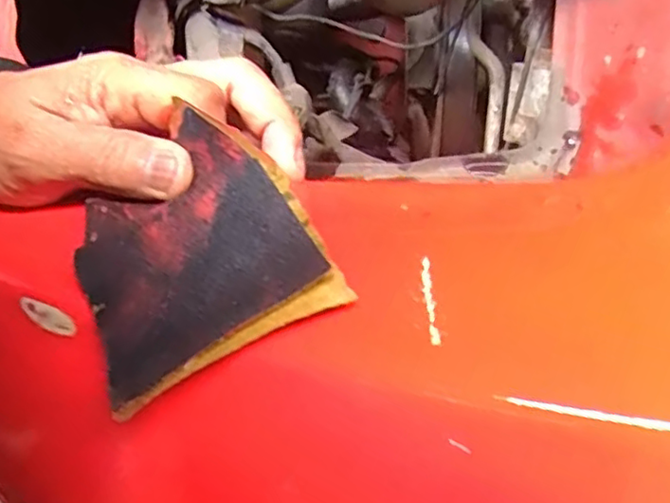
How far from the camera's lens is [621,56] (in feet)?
0.915

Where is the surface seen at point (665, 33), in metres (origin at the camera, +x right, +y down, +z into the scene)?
(0.134, -0.088, 0.261)

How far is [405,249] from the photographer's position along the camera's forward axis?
0.670ft

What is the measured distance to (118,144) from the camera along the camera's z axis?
234 millimetres

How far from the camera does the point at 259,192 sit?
19.4cm

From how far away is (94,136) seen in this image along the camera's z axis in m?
0.235

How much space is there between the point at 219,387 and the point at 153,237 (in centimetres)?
5.3

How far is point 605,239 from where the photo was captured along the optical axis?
0.190 metres

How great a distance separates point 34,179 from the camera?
0.239 metres

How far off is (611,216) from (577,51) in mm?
137

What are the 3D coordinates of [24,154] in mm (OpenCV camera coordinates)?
(-113, -35, 233)

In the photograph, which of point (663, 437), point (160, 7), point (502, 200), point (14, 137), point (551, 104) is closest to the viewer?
point (663, 437)

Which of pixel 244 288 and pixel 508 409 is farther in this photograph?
pixel 244 288

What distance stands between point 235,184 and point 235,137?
3.2 centimetres

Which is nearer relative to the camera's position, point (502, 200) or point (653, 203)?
point (653, 203)

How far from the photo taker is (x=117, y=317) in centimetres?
19.2

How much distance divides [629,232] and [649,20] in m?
0.127

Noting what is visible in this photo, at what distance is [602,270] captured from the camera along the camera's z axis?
19.0cm

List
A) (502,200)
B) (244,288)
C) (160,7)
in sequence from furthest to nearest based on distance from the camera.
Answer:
(160,7) → (502,200) → (244,288)

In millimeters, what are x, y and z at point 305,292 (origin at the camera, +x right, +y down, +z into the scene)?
(-8, 11, 169)

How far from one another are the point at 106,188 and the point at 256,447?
117 millimetres

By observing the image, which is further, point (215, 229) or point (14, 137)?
point (14, 137)

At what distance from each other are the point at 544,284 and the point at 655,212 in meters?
0.037
